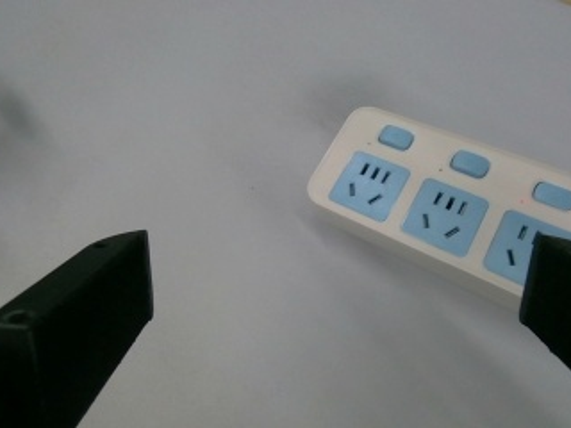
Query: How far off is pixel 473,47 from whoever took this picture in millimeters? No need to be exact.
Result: 262 millimeters
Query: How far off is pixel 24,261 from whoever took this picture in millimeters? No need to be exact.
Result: 281 millimeters
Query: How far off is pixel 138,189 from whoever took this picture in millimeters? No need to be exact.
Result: 282 millimeters
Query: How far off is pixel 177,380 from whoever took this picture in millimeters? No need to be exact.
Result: 221 millimeters
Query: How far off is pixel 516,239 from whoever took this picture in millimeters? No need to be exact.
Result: 179 millimeters
